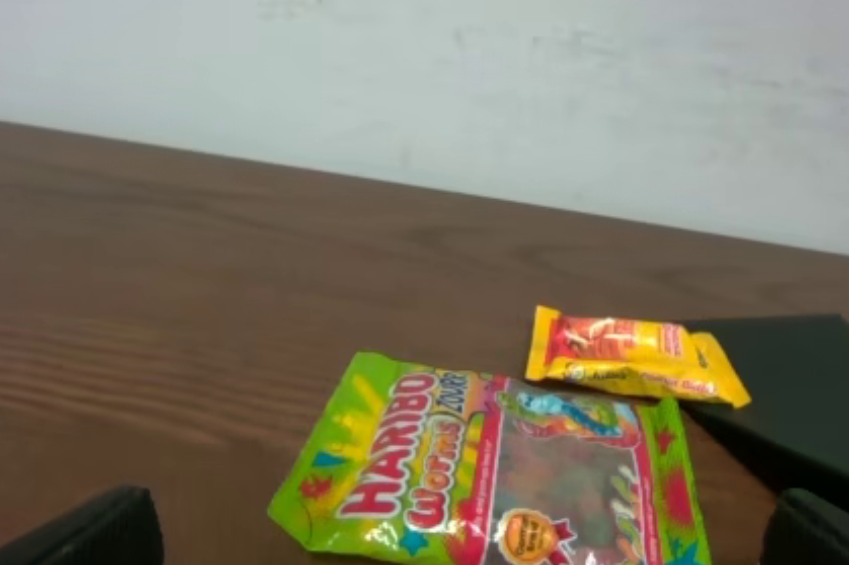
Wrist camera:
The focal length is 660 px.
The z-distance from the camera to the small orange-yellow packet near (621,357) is 38 cm.
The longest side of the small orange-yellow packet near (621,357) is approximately 12 cm.
